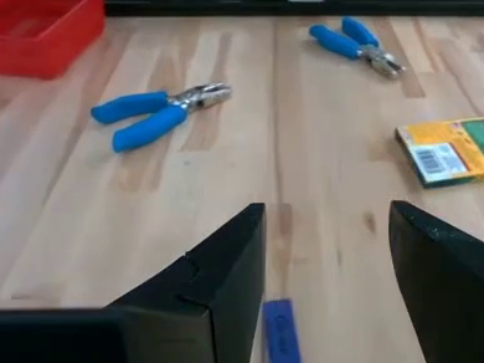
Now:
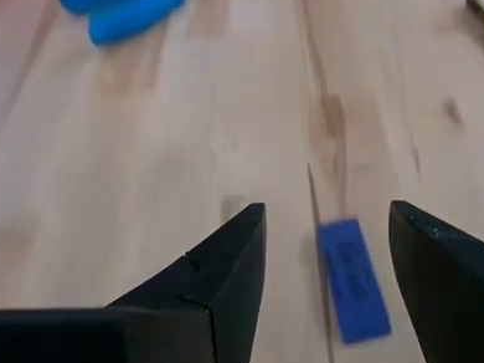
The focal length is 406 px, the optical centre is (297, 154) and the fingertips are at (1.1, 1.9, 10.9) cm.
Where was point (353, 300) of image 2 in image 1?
[281, 358]
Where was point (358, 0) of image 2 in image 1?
[315, 127]
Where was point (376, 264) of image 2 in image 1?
[300, 334]
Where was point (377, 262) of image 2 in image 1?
[301, 333]
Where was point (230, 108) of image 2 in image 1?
[211, 208]
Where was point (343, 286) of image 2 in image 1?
[275, 347]
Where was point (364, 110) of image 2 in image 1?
[307, 217]
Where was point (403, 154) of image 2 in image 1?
[331, 253]
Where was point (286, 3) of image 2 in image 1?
[261, 124]
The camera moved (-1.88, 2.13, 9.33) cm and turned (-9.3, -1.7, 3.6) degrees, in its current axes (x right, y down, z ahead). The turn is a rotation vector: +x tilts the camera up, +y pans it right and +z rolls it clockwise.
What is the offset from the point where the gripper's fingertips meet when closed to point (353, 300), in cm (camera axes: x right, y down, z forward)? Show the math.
Match in image 1: (281, 358)
Lens distortion: small
With the camera's turn undone = (281, 358) rotated by (9.3, 1.7, -3.6) degrees = (304, 281)
Disparity in x = 304 - 353 = -49 px
Pixels from centre = 304 - 297 = 7 px
Depth = (focal length × move right - pixels from centre × move ahead) / disparity = (406 × (-1.88) - 7 × 9.33) / (-49) = (-763.28 - 65.31) / (-49) = -828.59 / (-49) = 16.9 cm
Right of the camera = (x - centre x) × depth / focal length = (353 - 297) × 16.9 / 406 = 2.3 cm
Down from the camera = (y - centre y) × depth / focal length = (300 - 154) × 16.9 / 406 = 6.1 cm
From the fingertips = (right, down, depth) - fingertips = (2.3, 6.1, 16.9) - (1.1, 1.9, 10.9) = (1.2, 4.2, 6.0) cm
Is that point where the fingertips would close? no
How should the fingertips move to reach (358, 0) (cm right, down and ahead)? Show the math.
Match in image 1: (315, 127)
Lens distortion: small
With the camera's turn undone = (315, 127) rotated by (9.3, 1.7, -3.6) degrees = (324, 58)
Disparity in y = 58 - 0 = 58 px
Pixels from centre = 58 - 154 = -96 px
Depth = (focal length × move down - pixels from centre × move ahead) / disparity = (406 × 2.13 - (-96) × 9.33) / 58 = (864.78 - (-895.68)) / 58 = 1760.46 / 58 = 30.4 cm
Right of the camera = (x - centre x) × depth / focal length = (358 - 297) × 30.4 / 406 = 4.6 cm
Down from the camera = (y - centre y) × depth / focal length = (0 - 154) × 30.4 / 406 = -11.5 cm
From the fingertips = (right, down, depth) - fingertips = (4.6, -11.5, 30.4) - (1.1, 1.9, 10.9) = (3.5, -13.4, 19.5) cm
Is that point where the fingertips would close? no
